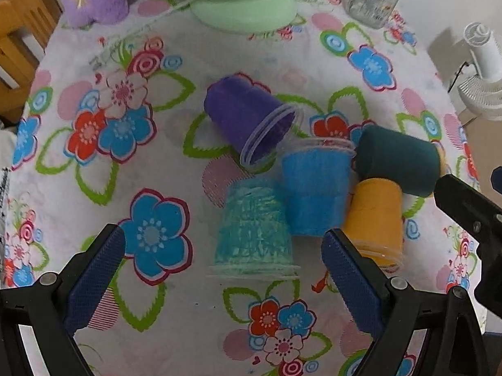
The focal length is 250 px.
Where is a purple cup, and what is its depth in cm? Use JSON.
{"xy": [254, 121], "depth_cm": 20.8}
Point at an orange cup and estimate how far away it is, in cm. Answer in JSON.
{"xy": [374, 222], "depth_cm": 17.9}
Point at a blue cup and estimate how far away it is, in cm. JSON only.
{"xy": [315, 165], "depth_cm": 19.3}
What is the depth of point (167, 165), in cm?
26.3
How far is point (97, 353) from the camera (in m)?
0.187
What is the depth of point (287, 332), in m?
0.201
